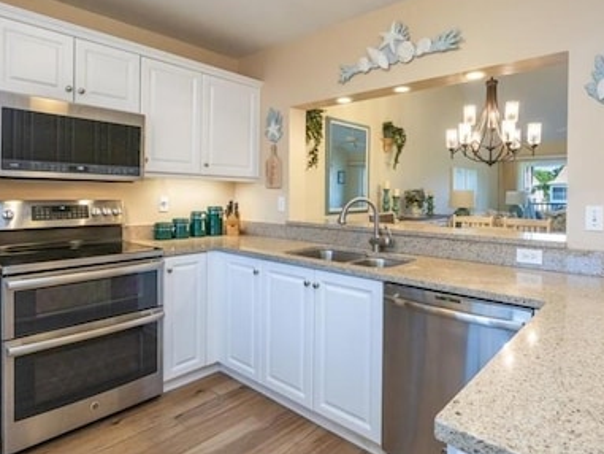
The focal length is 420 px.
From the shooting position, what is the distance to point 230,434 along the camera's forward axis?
2.25 meters

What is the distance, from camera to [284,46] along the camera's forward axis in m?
3.16

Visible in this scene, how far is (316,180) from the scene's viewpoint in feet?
11.5

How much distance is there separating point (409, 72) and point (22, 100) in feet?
6.85

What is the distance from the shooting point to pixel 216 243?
2894 mm

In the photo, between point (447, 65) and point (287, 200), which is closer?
point (447, 65)

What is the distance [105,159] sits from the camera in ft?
7.95

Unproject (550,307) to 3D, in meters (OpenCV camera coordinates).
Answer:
(0.84, 0.26, 1.39)

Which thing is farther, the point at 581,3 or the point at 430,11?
the point at 430,11

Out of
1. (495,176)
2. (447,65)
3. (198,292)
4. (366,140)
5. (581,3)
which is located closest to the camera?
(581,3)

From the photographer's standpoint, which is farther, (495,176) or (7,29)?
(495,176)

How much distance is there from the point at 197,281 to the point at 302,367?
0.89 metres

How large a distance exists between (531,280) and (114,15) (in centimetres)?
293

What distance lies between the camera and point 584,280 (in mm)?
1774

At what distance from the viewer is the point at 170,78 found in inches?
108

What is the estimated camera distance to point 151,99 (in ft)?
8.78

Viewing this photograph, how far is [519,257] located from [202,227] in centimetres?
228

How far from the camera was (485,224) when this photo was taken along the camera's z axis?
441 cm

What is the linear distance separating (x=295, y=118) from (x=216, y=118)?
1.98ft

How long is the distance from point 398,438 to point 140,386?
57.0 inches

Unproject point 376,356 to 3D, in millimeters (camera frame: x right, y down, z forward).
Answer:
(352, 594, 1984)

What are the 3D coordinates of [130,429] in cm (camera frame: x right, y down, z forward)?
(-89, 104, 228)

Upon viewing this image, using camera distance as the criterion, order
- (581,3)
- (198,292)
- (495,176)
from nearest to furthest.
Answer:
(581,3) < (198,292) < (495,176)
